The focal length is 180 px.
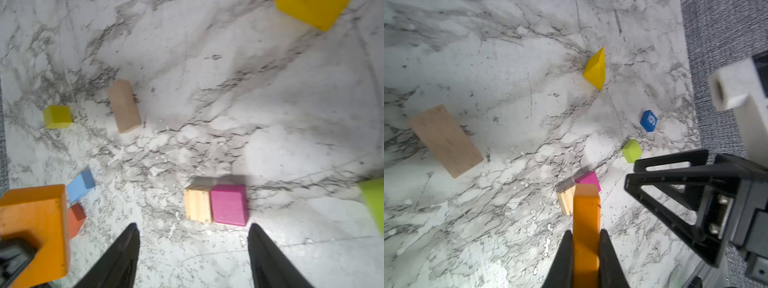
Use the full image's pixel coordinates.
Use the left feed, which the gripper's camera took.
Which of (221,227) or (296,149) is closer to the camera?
(296,149)

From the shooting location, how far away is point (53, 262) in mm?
116

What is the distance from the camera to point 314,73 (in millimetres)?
129

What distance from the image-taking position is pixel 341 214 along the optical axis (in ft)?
0.437

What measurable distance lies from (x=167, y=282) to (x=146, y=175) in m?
0.129

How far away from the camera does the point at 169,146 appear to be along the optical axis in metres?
0.210

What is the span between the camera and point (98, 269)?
68 millimetres

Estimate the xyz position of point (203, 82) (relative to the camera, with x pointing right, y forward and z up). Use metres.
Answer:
(0.012, 0.177, 0.058)

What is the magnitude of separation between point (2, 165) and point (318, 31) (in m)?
0.835

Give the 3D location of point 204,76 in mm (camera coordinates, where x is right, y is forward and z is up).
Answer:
(12, 176, 63)

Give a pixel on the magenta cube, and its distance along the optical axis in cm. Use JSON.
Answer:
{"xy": [228, 204], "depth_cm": 16.3}

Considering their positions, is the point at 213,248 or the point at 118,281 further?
the point at 213,248

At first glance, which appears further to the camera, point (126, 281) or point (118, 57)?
point (118, 57)

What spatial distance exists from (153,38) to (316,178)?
207 millimetres

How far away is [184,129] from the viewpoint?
0.196m

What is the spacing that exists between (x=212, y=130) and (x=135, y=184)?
0.135 metres

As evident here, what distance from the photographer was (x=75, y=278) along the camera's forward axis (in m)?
0.372

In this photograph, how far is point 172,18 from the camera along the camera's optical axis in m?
0.186
